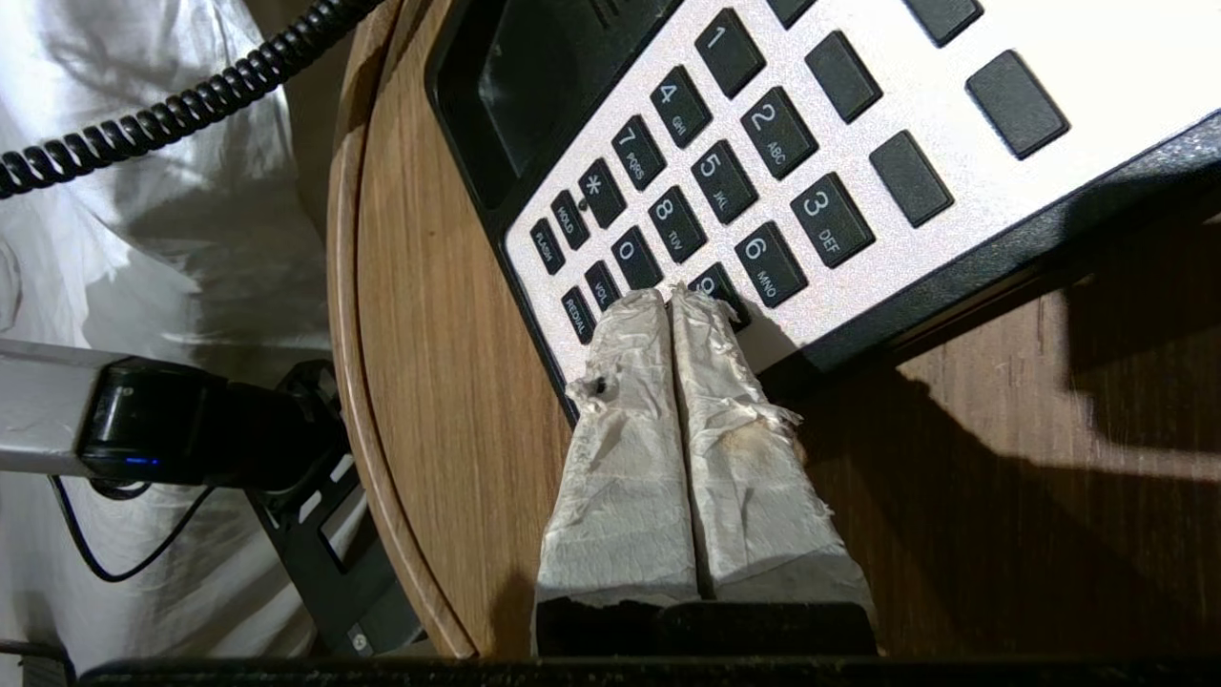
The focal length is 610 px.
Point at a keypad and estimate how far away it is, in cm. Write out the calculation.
Pixel: (725, 181)
Endpoints: (706, 151), (741, 213)
Size in pixels = √((741 - 706)² + (213 - 151)²) = 71 px
Real size ≈ 1.6 cm
Depth = focal length × real size / size in pixels = 610 × 1.6 / 71 = 13.7 cm
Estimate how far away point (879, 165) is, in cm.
10.5
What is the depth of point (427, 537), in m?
0.289
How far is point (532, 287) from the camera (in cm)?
18.4
